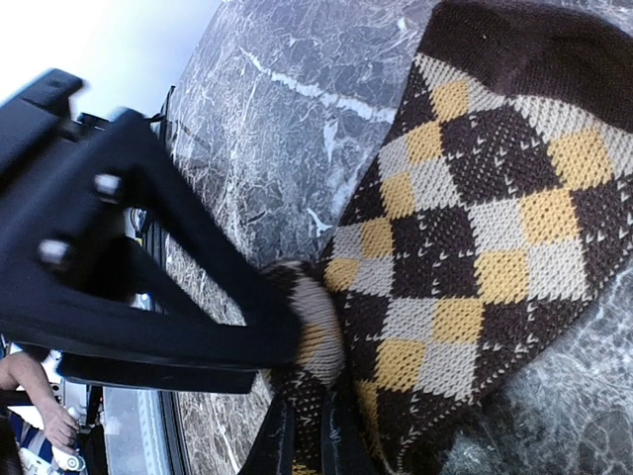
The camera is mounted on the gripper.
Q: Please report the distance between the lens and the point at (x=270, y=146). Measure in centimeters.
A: 17.4
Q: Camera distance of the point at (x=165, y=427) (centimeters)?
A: 23.0
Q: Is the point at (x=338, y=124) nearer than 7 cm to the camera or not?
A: no
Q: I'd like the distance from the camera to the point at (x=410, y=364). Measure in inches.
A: 2.9
